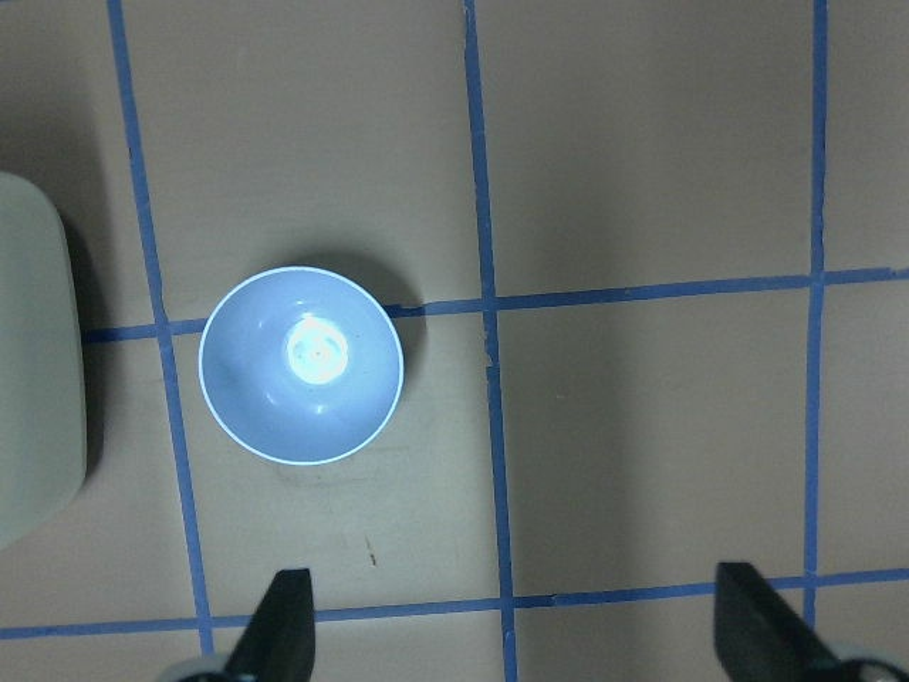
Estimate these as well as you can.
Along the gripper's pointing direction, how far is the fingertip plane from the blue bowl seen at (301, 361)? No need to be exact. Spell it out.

Thirty-four centimetres.

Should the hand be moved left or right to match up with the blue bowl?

Left.

